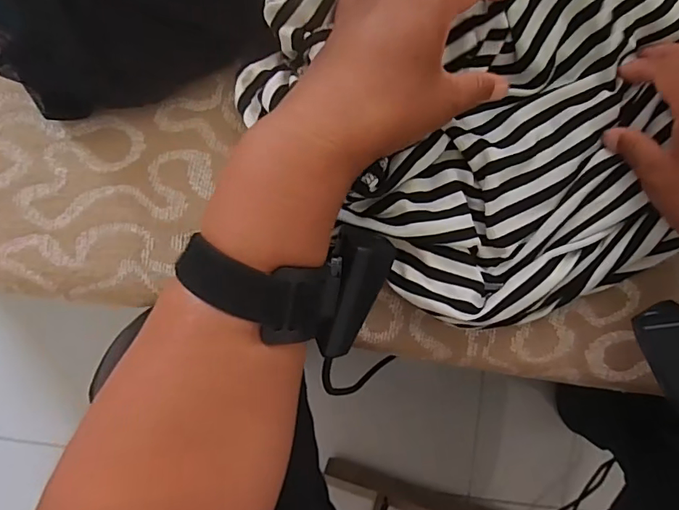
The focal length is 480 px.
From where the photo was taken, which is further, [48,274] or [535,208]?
[48,274]

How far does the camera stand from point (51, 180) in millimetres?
358

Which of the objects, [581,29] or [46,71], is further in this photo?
[46,71]

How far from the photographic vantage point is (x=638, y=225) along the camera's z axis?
295 millimetres

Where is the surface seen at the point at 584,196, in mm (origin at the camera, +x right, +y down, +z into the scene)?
(166, -39, 298)

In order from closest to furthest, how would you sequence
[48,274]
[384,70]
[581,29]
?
[384,70]
[581,29]
[48,274]

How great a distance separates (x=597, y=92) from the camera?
0.985ft

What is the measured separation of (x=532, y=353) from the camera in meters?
0.333

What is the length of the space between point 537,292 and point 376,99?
166mm

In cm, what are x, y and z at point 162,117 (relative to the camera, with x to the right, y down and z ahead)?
(-11.9, -9.7, 34.6)

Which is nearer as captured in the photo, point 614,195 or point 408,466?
point 614,195

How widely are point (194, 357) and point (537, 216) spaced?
0.716 ft

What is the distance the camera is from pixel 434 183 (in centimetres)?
29.9

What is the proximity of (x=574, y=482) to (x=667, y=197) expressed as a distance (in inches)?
25.55

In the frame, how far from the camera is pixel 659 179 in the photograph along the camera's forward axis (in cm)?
25.7

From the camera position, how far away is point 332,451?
2.482 ft

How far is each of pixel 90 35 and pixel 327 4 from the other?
141 millimetres

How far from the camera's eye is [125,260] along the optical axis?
0.356 m

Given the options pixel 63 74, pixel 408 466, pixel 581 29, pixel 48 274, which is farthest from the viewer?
pixel 408 466

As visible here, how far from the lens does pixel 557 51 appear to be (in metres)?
0.297

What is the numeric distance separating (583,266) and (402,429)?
0.536 meters

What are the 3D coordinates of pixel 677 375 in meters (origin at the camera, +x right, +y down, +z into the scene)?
(0.195, 0.070, 0.256)

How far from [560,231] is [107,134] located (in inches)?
12.46
